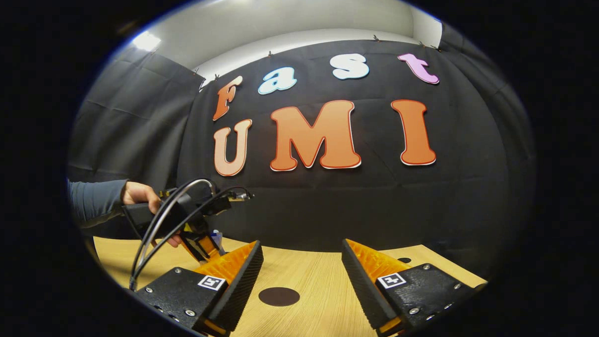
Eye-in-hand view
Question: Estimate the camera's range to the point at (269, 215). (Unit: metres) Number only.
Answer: 0.64

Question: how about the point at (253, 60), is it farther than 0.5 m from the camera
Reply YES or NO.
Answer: YES.

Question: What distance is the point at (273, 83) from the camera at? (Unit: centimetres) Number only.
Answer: 75

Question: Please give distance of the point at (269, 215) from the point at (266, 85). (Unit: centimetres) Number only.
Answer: 77

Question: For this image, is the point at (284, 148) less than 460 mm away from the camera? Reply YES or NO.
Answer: NO.

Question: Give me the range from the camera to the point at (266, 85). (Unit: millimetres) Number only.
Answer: 764

